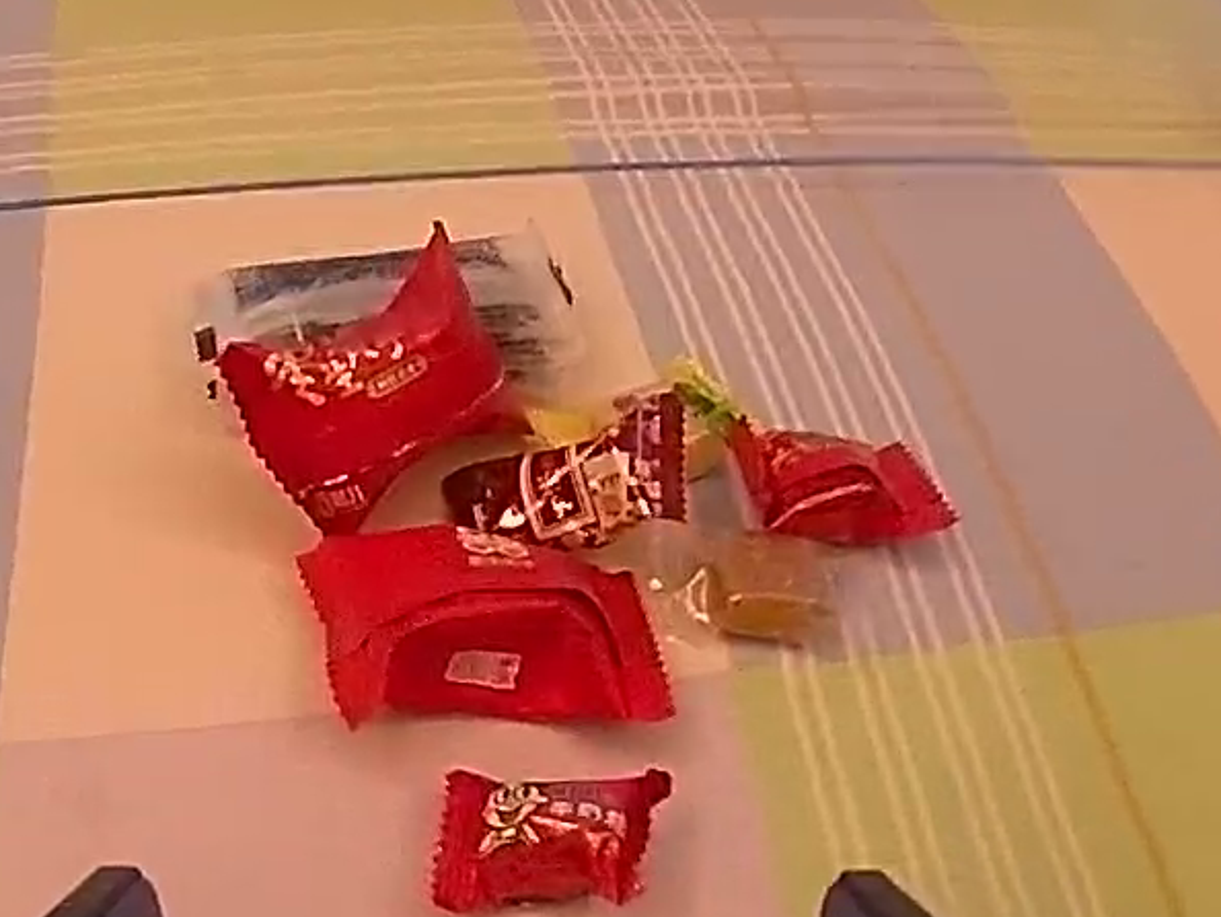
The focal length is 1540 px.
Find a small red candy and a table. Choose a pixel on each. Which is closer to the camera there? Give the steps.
Small red candy: pixel (549, 841), depth ≈ 25.6 cm
Table: pixel (950, 91), depth ≈ 46.3 cm
Compare the depths: 25.6 < 46.3
Closer: small red candy
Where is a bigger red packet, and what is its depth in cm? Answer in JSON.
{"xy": [488, 646], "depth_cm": 28.3}
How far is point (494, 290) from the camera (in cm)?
34.9
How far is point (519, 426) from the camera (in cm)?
33.3
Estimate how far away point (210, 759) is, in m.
0.28
